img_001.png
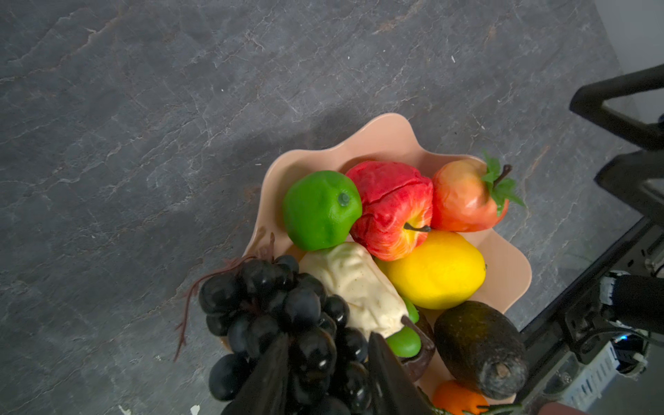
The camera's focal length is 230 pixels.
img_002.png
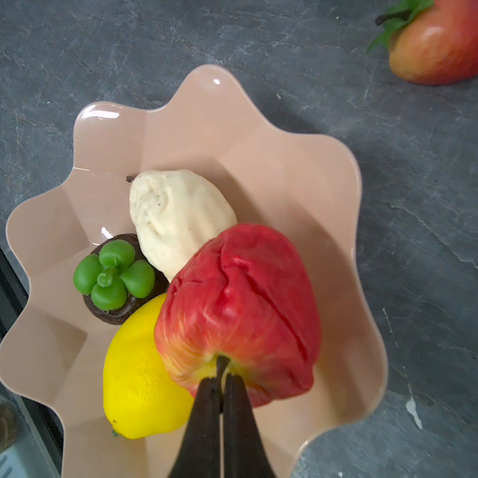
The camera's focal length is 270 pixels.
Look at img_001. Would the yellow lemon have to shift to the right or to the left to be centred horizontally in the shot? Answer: left
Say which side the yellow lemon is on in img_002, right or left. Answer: left
